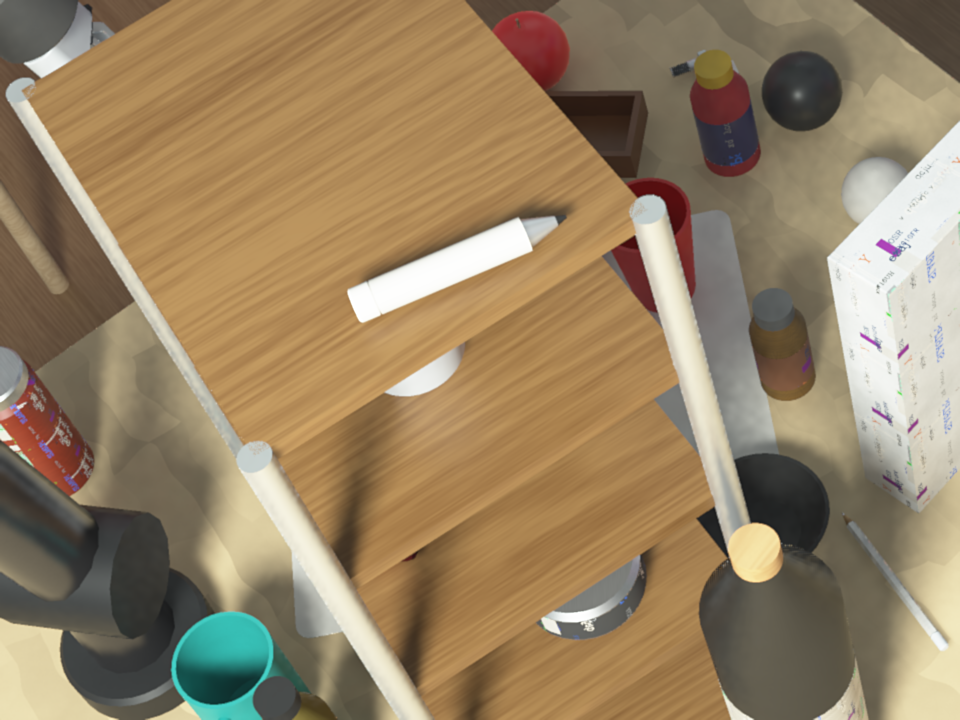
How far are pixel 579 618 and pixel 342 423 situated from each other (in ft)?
0.862

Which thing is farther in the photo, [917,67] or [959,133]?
[917,67]

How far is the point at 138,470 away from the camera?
1.782m

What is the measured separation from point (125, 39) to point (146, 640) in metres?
0.547

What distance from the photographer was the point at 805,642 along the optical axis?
129.4 centimetres

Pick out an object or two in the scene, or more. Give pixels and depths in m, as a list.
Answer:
- bottle (779,633): 1.288 m

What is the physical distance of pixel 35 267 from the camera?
289.0 centimetres

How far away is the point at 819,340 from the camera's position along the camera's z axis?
169.8 centimetres

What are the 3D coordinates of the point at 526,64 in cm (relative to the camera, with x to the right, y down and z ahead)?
(4.0, -25.1, 185.4)

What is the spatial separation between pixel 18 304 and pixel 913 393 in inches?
68.29

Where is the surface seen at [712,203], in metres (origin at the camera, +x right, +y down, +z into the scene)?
(0.192, -0.129, 1.795)

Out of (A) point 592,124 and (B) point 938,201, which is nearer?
(B) point 938,201

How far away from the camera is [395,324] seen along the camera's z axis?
108.0cm

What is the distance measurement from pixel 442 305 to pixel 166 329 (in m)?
0.383

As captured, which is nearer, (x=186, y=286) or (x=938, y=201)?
(x=186, y=286)

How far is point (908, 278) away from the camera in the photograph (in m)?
1.375

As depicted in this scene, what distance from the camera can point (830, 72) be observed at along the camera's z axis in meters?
1.772

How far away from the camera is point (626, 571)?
1.413 m
